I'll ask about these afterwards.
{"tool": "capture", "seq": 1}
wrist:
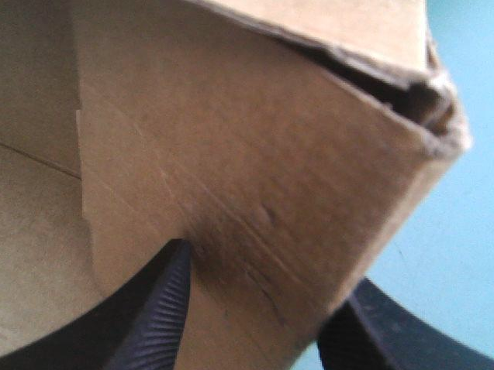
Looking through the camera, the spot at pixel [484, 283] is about 25.5 cm away.
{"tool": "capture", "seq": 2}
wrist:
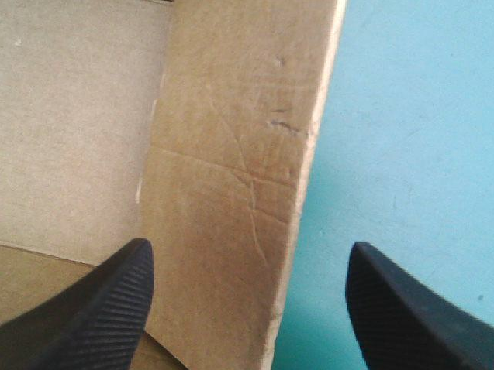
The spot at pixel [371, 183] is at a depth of 23.1 cm.
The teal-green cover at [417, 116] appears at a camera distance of 22.2 cm.
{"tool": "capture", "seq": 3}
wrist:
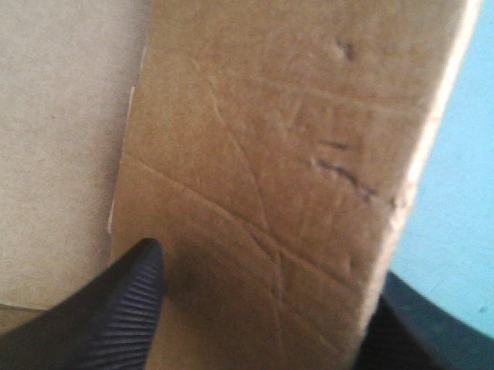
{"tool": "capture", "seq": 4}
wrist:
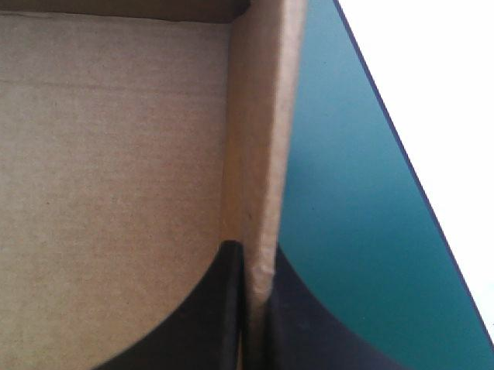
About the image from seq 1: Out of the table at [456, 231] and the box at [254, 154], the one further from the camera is the table.
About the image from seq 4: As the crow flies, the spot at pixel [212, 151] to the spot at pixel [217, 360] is 12.3 cm.
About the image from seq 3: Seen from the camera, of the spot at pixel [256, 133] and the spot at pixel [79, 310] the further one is the spot at pixel [256, 133].
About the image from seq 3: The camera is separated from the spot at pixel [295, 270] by 9.6 cm.
